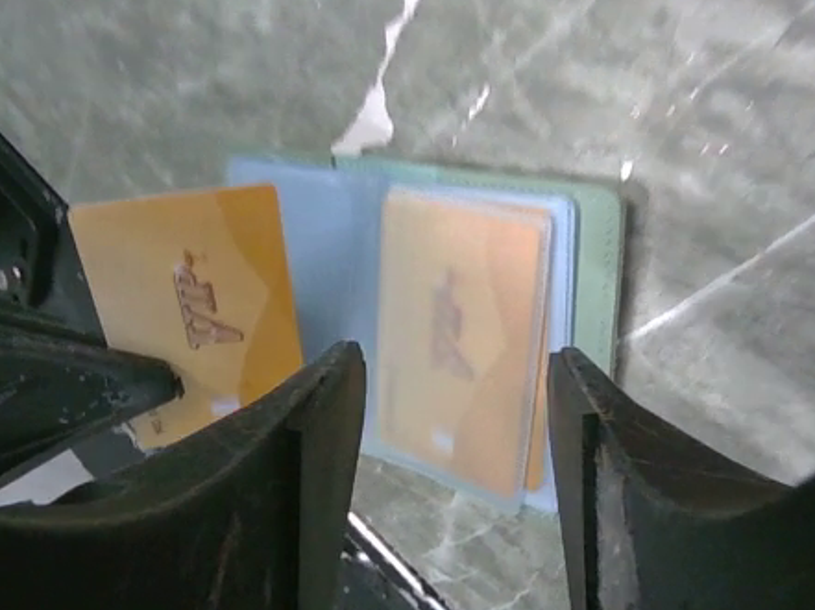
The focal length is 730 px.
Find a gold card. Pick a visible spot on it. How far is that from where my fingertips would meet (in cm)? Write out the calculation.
Where the fingertips would meet: at (468, 352), depth ≈ 14.9 cm
Gold card: at (187, 267), depth ≈ 20.4 cm
Forward = object depth - fingertip depth = 20.4 - 14.9 = 5.5 cm
Right of the fingertips ≈ -8.0 cm
Down from the fingertips ≈ -1.8 cm
Total distance = √(forward² + right² + down²) = √(5.5² + (-8.0)² + (-1.8)²) = 9.9 cm
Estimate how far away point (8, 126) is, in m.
0.356
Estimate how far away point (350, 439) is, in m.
0.139
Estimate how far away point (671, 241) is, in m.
0.185
